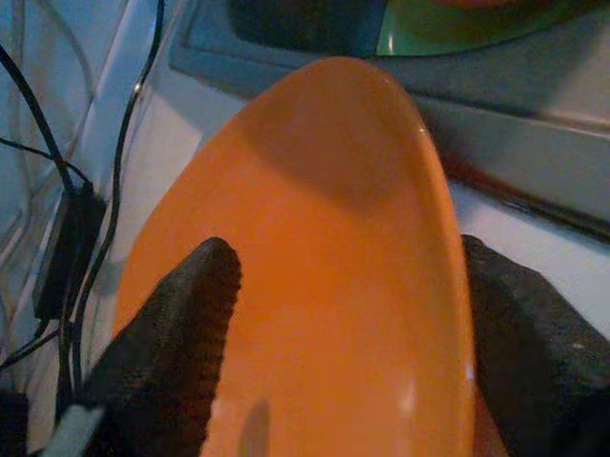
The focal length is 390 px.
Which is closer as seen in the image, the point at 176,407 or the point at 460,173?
the point at 176,407

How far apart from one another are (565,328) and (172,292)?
0.071 meters

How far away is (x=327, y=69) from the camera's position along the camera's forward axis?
0.127 metres

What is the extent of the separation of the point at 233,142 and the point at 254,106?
2.4cm

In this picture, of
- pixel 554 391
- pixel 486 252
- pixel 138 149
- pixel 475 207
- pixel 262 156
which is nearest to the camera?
pixel 554 391

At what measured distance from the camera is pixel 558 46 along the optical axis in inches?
3.92

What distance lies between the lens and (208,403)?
0.249 feet

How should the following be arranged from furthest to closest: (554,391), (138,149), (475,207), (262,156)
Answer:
(138,149) > (262,156) > (475,207) > (554,391)

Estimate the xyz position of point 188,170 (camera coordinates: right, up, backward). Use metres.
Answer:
(-0.069, 0.036, -0.217)

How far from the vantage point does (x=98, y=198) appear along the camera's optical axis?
38.4cm

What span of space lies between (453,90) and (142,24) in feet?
1.180

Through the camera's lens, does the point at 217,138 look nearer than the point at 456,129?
No

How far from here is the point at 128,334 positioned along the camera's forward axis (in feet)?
0.225

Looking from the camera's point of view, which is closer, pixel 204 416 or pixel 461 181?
pixel 204 416

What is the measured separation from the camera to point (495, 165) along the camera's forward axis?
0.348 ft

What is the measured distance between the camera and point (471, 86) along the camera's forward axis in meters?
0.115

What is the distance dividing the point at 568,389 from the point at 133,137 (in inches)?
15.39

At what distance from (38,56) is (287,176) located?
32.9cm

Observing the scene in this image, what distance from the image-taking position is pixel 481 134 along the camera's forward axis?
0.110 meters

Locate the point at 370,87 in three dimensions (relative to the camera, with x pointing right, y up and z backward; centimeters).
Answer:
(1.7, 4.2, -10.8)

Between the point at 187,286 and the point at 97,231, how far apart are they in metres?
0.352

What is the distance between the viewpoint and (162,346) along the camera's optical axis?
6.4 centimetres

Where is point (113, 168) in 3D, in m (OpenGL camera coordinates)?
(-0.192, 0.065, -0.374)
